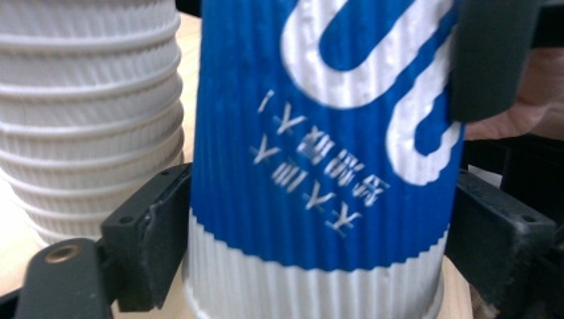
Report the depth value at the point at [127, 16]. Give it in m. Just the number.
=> 0.090
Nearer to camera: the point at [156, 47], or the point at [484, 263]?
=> point at [484, 263]
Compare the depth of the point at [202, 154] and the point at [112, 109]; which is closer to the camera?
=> point at [202, 154]
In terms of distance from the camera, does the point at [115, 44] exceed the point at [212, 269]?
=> Yes
